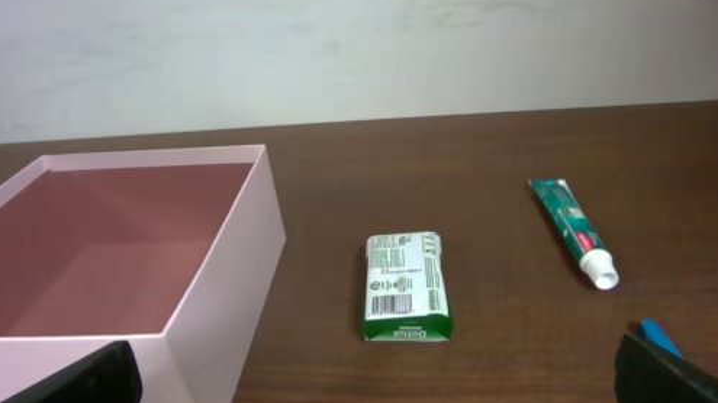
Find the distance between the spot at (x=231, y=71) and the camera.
602mm
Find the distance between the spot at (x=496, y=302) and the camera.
330mm
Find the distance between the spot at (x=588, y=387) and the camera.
268mm
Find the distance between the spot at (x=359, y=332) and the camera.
319mm
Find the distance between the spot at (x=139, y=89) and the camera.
624mm
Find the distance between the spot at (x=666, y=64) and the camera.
555mm
